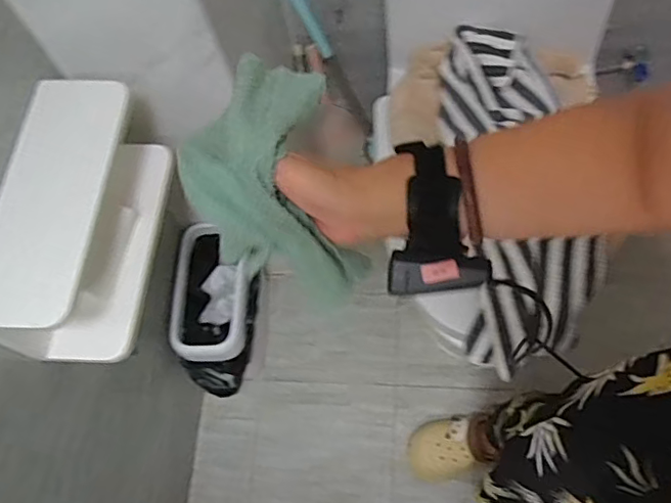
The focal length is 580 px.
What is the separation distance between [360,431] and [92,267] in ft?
2.447

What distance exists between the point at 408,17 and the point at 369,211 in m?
0.754

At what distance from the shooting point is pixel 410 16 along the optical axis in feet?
3.378

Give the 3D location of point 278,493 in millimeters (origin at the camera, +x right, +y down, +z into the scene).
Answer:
(-122, 523, 1250)

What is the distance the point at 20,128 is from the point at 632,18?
1134mm

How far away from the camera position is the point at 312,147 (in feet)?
4.761

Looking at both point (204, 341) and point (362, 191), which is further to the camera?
point (204, 341)

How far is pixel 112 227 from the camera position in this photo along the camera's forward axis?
30.49 inches

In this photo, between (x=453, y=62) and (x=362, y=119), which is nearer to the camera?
(x=453, y=62)

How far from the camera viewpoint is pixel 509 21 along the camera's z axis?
0.983 m

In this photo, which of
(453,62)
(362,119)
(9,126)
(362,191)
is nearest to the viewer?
(362,191)

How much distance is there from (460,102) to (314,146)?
597mm

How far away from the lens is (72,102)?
2.385ft

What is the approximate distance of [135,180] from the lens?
0.850 m

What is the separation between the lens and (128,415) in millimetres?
980

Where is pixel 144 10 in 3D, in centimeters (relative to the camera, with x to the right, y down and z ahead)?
(-22.7, -28.8, 71.3)

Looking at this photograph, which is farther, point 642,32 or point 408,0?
point 642,32

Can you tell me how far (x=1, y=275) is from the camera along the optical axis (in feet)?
2.166

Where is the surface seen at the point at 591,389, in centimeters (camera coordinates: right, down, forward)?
(28.9, 15.5, 63.6)

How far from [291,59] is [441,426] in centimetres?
86.3

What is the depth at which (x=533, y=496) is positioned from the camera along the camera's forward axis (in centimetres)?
77.8

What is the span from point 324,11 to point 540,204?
0.989m

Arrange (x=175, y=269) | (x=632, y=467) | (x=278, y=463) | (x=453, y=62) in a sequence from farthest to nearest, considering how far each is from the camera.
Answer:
(x=278, y=463)
(x=175, y=269)
(x=453, y=62)
(x=632, y=467)
